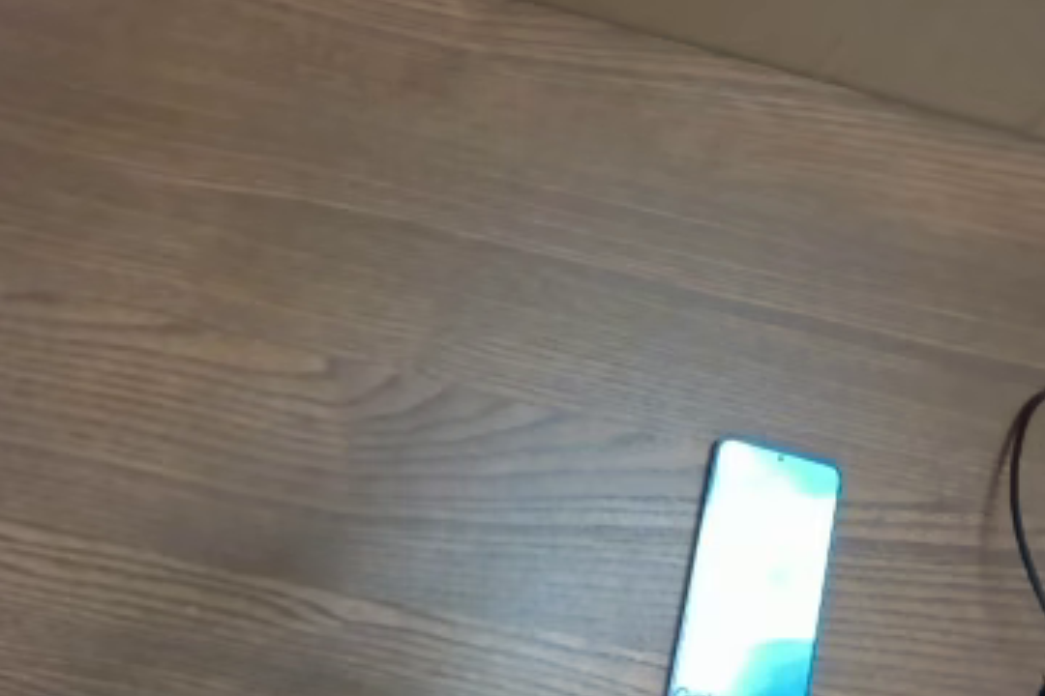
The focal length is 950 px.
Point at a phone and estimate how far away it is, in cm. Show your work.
Position in the image: (744, 665)
Edge pixels: (688, 579), (822, 605)
Apparent size = √((822 − 688)² + (605 − 579)²) = 136 px
True size ≈ 7.6 cm
Depth = focal length × true size ÷ apparent size = 950 × 7.6 ÷ 136 = 53.1 cm
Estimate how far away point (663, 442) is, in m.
0.534
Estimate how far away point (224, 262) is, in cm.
52.2
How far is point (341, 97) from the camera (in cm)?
55.5
